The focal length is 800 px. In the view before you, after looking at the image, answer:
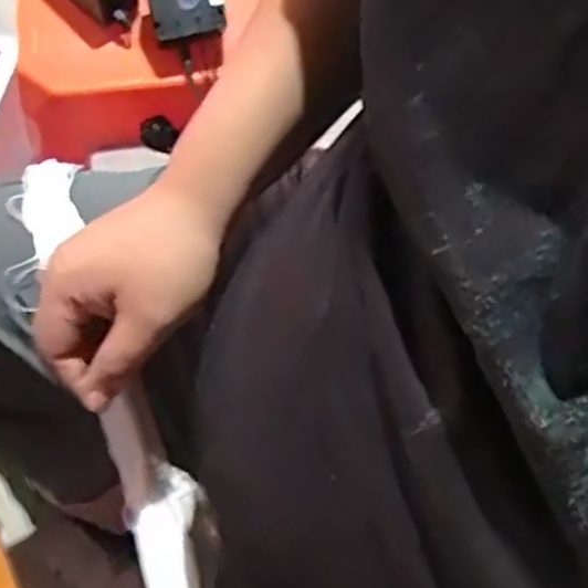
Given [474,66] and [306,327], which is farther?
[306,327]

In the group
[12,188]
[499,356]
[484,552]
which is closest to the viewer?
[499,356]

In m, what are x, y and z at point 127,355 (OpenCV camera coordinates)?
(-0.092, 0.032, 0.444)

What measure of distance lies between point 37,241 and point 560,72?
1.310ft

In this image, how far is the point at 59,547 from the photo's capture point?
1063 millimetres

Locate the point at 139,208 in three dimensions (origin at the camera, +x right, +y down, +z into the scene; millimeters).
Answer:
(-89, -51, 457)

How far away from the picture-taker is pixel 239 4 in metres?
0.865

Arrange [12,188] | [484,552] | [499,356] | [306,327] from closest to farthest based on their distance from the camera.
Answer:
[499,356]
[484,552]
[306,327]
[12,188]

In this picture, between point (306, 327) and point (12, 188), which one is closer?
point (306, 327)

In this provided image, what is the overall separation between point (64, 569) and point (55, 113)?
1.958 ft

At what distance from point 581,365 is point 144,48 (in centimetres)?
63.4

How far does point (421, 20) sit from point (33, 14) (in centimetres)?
62.3

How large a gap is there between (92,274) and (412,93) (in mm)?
224

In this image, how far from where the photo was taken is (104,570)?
1.062 meters

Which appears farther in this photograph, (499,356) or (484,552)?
(484,552)

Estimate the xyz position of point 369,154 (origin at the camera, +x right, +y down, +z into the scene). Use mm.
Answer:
(29, -55, 305)

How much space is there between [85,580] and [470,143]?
0.937 metres

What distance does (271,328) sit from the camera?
387mm

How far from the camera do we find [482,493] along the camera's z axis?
291mm

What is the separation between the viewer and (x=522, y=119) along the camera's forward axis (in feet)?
0.857

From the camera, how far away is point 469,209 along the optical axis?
26.9cm

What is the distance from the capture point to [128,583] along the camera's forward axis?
41.76 inches

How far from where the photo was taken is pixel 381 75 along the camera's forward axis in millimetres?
296
